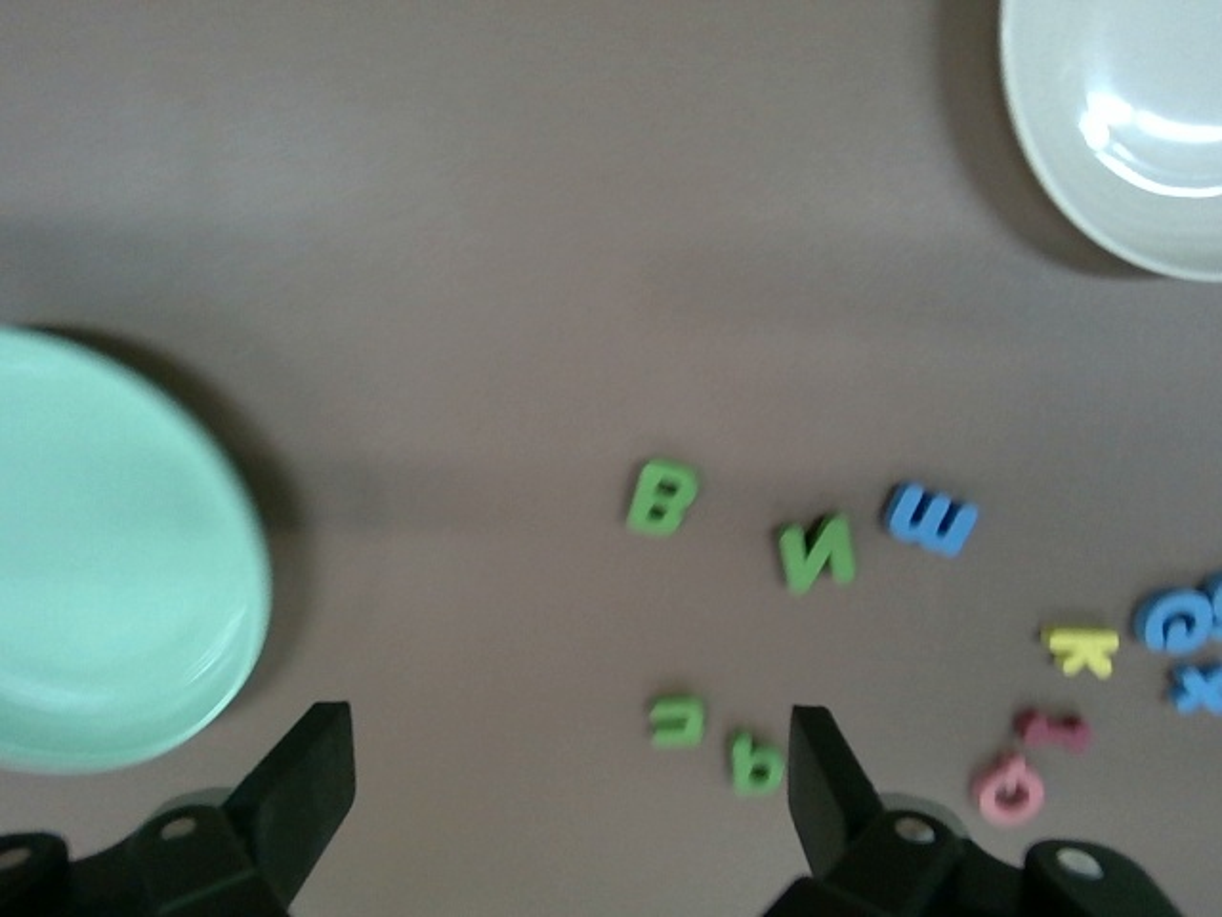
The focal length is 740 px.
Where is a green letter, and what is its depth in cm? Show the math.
Position in the image: (669, 486)
Edge pixels: (653, 533), (674, 464)
Size in pixels = sqrt((674 - 653)^2 + (533 - 464)^2) = 72 px
True size: about 3.2 cm
Depth = focal length * true size / size in pixels = 740 * 3.2 / 72 = 32.9 cm
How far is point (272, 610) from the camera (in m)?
0.340
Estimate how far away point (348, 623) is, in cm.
34.4
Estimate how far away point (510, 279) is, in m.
0.300
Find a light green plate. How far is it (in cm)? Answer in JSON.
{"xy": [134, 554], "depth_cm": 32.6}
